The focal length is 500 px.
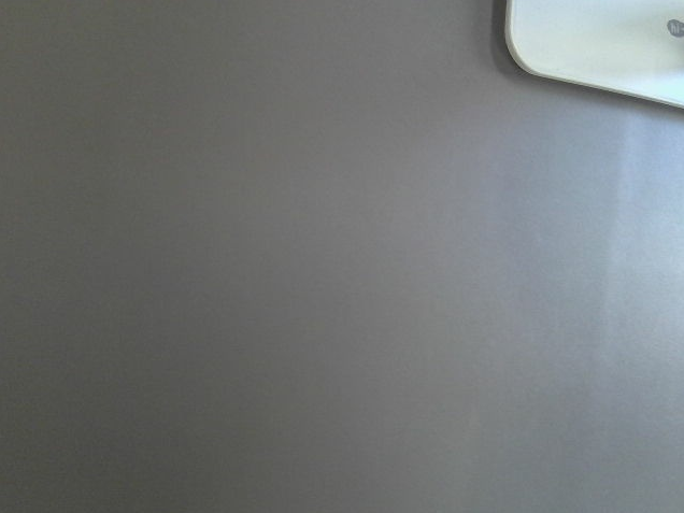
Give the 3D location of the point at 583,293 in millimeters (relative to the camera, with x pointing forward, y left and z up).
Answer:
(442, -214, -32)

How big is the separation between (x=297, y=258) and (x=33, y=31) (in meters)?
0.213

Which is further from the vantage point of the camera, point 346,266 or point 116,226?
point 346,266

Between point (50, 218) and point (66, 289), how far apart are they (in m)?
0.044

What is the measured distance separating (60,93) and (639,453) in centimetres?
55.7

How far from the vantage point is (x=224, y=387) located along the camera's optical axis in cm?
33.8

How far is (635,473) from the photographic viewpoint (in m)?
0.465

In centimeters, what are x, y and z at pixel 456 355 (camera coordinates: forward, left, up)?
(39.8, -9.1, -7.9)

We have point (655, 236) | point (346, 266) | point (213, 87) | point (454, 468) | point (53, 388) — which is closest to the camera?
point (53, 388)

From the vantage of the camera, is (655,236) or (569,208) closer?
(569,208)

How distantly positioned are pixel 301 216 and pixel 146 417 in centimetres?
16.8

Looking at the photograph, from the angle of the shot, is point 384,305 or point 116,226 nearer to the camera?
point 116,226

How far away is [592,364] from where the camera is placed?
1.463 ft

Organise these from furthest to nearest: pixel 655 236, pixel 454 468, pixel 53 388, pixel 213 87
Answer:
1. pixel 655 236
2. pixel 454 468
3. pixel 213 87
4. pixel 53 388

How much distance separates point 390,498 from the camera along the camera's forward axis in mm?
379

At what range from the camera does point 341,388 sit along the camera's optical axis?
1.201 feet

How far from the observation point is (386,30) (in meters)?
0.377

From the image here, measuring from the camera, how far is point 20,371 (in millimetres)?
298

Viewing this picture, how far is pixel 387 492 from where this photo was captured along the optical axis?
1.242 ft

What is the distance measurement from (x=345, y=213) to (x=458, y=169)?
0.337ft

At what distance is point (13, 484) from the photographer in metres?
0.296

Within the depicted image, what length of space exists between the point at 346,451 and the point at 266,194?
19.6 cm

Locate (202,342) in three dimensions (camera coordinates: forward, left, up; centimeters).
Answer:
(33.3, 9.3, -5.7)
